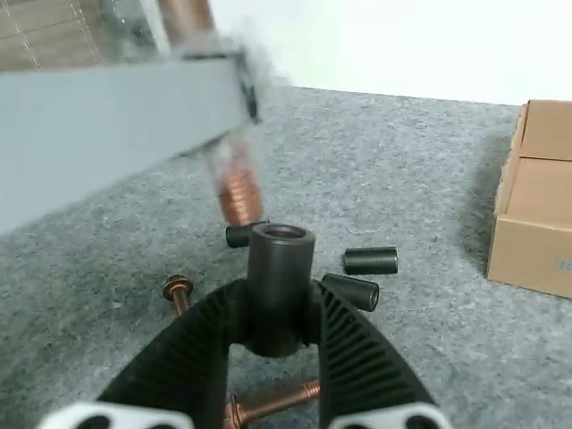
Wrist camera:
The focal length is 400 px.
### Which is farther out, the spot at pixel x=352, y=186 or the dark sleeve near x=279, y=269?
the spot at pixel x=352, y=186

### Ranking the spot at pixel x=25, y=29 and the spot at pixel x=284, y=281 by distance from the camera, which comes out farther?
the spot at pixel x=25, y=29

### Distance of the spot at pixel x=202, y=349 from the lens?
approximately 3.7 in

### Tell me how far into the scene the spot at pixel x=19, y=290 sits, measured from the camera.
approximately 12.6 in

